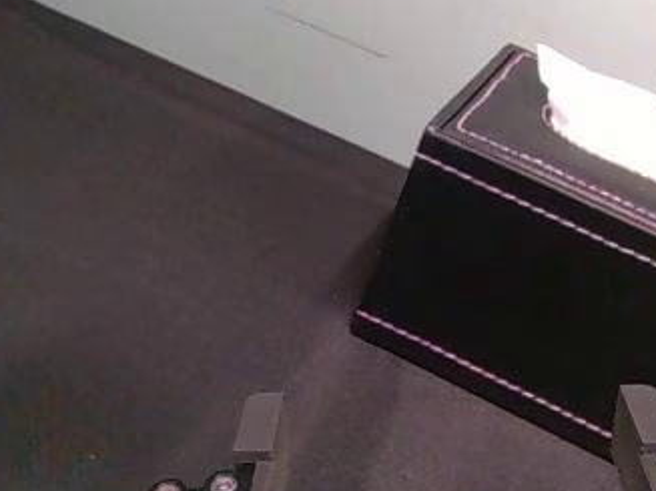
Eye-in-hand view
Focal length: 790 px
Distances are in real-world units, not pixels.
* **Euclidean the spot at (207, 331)–the spot at (460, 339):** 0.09 m
* **real distance the spot at (550, 93) to the spot at (201, 217):** 0.16 m
* **closer to viewer the spot at (121, 213) vs the spot at (550, 93):** The spot at (550, 93)
* **distance from the spot at (121, 213) to the spot at (412, 365):** 0.14 m
* **proximity winner the spot at (502, 383) vs the spot at (201, 217):** The spot at (502, 383)
